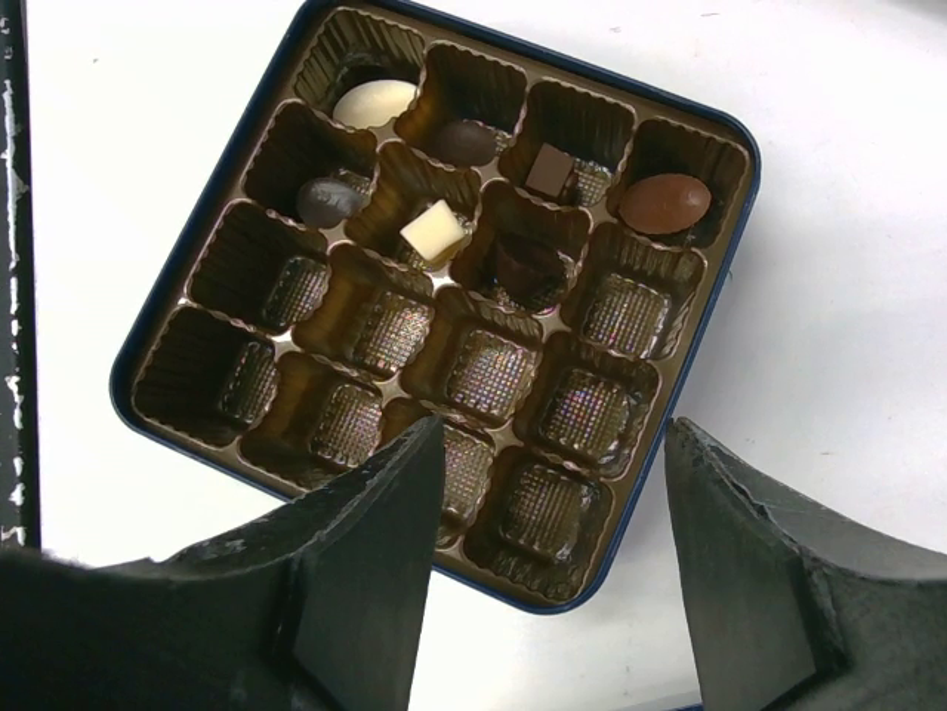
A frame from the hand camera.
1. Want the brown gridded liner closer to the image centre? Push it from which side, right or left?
left
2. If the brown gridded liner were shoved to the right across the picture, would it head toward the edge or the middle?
the middle
